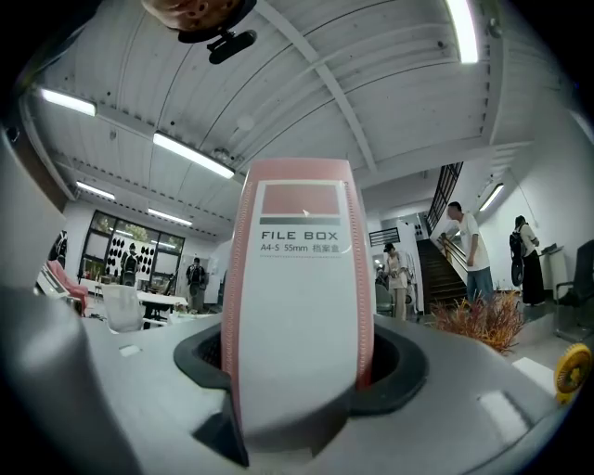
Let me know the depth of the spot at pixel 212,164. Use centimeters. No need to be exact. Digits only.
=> 157
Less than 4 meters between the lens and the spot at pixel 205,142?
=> Yes.
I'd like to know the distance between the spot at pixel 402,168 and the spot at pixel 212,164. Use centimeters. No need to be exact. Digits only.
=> 270
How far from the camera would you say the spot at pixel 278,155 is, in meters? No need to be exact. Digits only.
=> 1.92
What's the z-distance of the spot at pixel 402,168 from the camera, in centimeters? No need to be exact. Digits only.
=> 167
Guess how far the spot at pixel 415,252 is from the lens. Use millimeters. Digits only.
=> 2851
